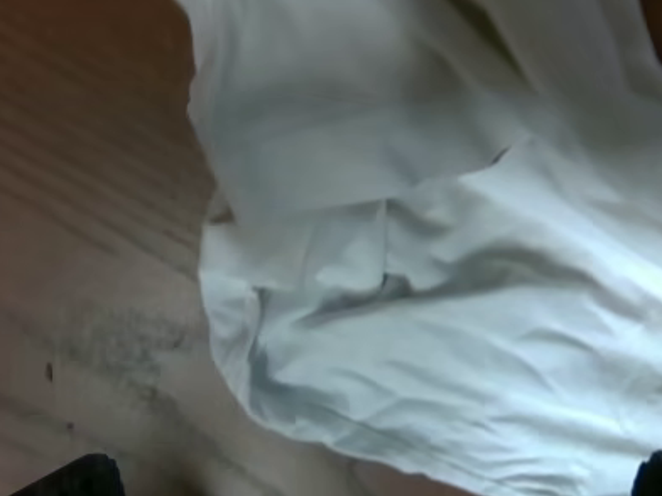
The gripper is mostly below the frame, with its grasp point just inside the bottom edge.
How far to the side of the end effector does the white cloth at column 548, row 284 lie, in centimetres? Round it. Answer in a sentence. I need to move sideways to line up with the white cloth at column 548, row 284, and the move is 7 centimetres right.
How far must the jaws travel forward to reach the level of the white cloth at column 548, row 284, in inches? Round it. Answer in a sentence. In the gripper's forward direction, the gap from the tips to the white cloth at column 548, row 284 measures 5 inches.
